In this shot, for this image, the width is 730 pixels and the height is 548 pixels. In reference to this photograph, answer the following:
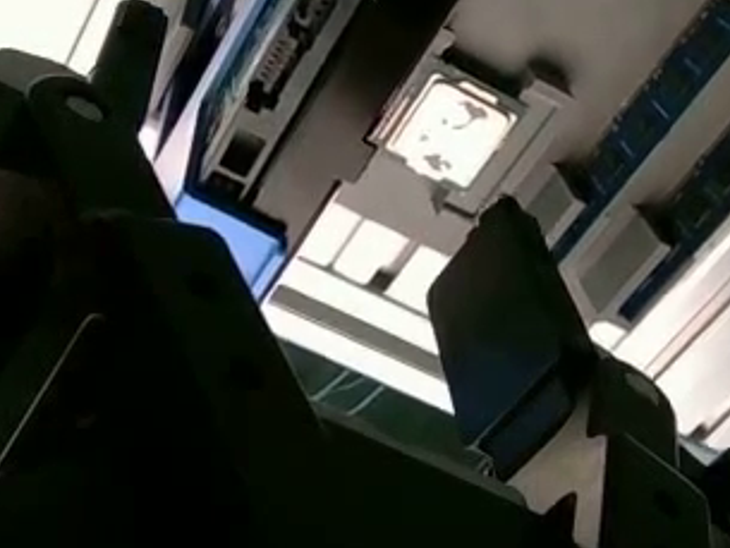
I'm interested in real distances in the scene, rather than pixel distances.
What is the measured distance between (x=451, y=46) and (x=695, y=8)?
3.07 inches

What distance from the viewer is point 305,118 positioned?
0.511ft

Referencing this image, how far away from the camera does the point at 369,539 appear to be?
7.2 centimetres

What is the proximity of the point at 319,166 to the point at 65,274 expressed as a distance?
0.07 metres

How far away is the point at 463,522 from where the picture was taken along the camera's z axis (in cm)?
9.0

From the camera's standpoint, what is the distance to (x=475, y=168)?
32.0 cm

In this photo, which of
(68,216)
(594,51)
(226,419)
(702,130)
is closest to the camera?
(226,419)

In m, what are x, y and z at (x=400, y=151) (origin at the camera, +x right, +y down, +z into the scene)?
(0.011, -0.040, 0.313)

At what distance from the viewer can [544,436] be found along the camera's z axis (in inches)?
5.02

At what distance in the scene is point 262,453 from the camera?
2.89 inches

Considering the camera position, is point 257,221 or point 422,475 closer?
point 422,475

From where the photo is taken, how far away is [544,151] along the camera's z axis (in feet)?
1.05

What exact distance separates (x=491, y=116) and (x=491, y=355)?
7.02 inches

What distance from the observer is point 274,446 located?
0.245 ft

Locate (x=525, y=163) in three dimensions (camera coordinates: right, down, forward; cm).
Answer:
(5.3, -3.7, 32.4)

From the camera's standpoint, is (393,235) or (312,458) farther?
(393,235)

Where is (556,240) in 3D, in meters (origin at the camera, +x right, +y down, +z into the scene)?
(0.063, -0.012, 0.326)

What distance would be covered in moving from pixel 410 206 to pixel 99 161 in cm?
23.7

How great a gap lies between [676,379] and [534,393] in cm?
29.3

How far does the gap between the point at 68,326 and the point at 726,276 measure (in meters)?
0.33

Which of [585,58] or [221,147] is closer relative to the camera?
[221,147]

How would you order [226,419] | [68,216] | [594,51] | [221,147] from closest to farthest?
[226,419], [68,216], [221,147], [594,51]

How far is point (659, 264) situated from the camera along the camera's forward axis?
0.34 meters
